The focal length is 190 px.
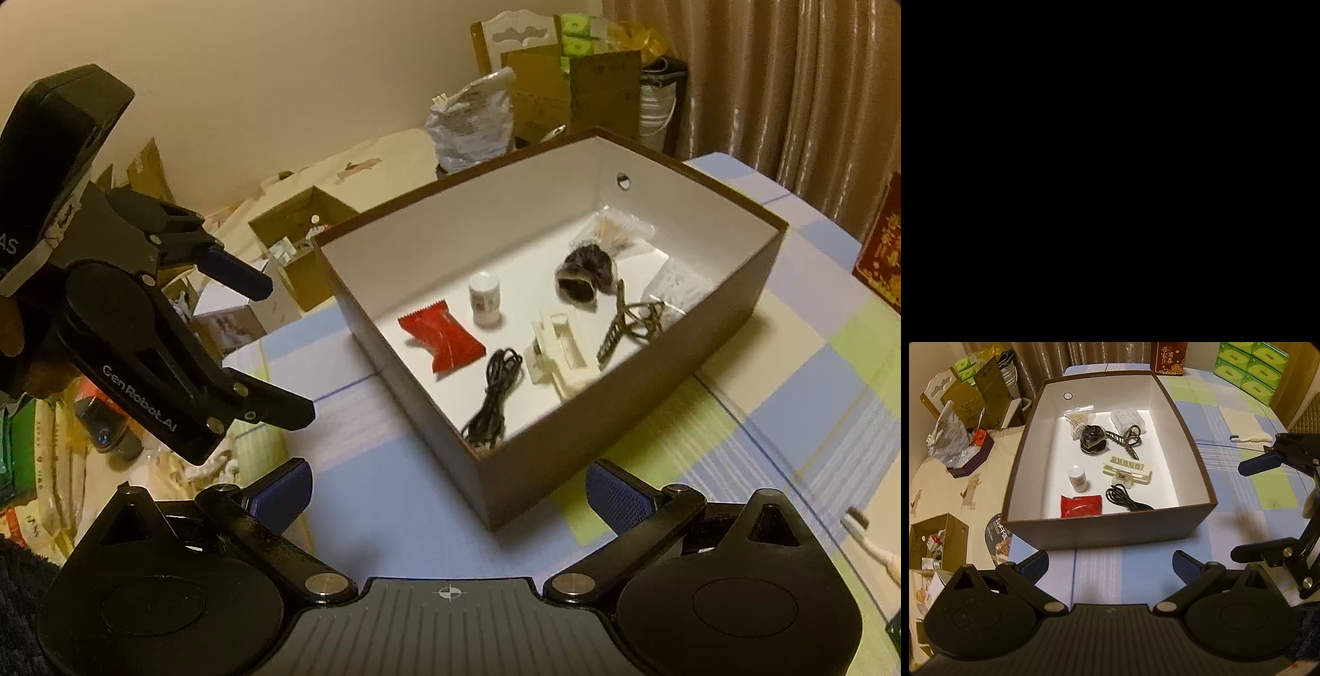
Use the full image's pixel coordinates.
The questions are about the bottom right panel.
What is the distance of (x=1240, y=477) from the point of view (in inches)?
13.47

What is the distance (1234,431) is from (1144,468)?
318mm

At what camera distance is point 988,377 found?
30.15 inches

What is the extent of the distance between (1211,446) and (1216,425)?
0.092 meters

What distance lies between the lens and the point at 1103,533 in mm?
233

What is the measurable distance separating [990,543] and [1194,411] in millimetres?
713

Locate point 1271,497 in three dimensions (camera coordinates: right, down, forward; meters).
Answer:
(0.358, -0.019, 0.316)

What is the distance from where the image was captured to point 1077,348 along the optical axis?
109.7 centimetres

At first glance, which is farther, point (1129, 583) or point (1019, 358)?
point (1019, 358)

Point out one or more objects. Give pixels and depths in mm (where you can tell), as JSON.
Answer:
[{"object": "black cable", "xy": [1127, 499]}, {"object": "red packet", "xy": [1081, 506], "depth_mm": 300}, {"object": "small white bottle", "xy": [1077, 477], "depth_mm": 299}, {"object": "patterned hair clip", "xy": [1130, 439], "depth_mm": 365}, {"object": "red gift box", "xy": [1167, 357], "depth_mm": 474}, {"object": "dark scrunchie", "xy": [1092, 439], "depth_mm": 348}]

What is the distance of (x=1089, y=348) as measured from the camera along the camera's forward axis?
3.664 ft

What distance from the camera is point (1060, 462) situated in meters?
0.373

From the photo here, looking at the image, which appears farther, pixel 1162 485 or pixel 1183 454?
pixel 1162 485

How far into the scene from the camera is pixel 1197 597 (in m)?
0.065

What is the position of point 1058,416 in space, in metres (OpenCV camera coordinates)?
(-0.134, -0.225, 0.435)

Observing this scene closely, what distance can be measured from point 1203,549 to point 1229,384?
0.678m

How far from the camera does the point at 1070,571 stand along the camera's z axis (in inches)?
10.90

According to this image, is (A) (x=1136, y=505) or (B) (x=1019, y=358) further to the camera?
(B) (x=1019, y=358)
